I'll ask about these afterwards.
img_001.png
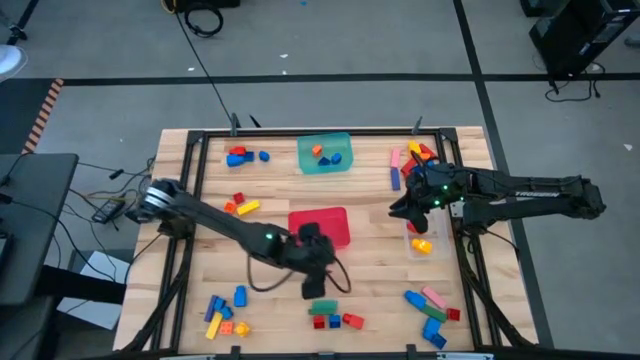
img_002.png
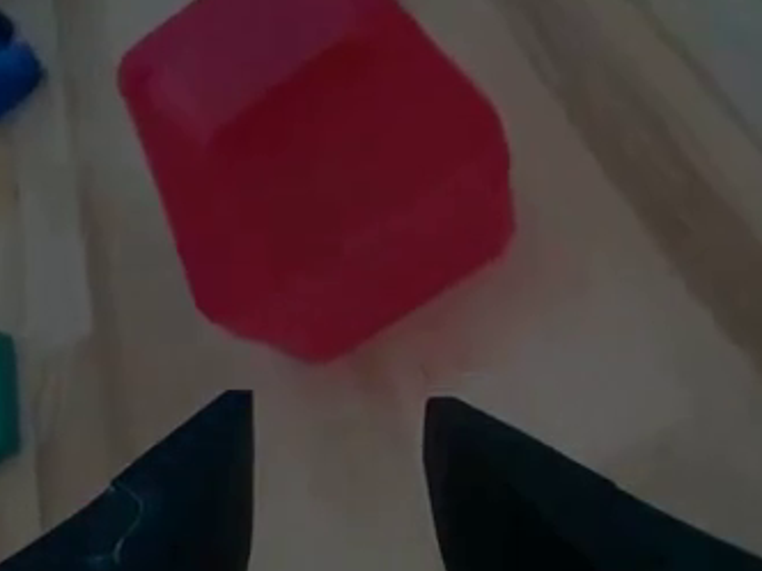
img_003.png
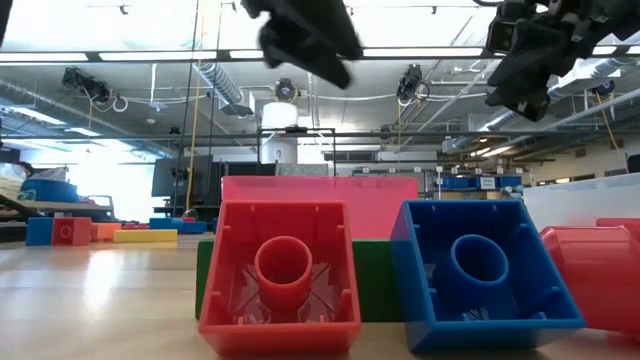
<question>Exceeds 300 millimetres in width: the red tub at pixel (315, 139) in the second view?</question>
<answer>No</answer>
